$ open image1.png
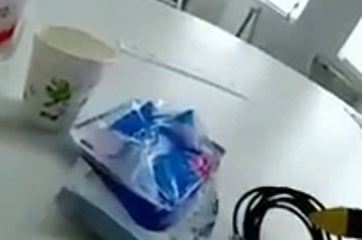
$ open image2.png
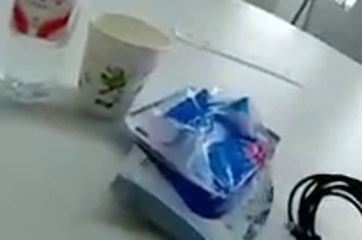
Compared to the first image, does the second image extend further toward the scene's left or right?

left

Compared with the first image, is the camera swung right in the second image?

no

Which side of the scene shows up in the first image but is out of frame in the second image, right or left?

right

